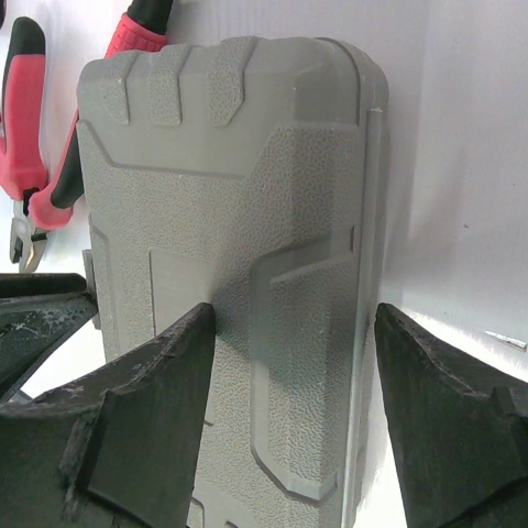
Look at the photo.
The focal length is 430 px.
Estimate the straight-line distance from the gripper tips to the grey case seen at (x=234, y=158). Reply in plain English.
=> It's 58 mm.
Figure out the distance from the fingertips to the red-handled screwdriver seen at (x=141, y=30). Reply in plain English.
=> Something like 135 mm.
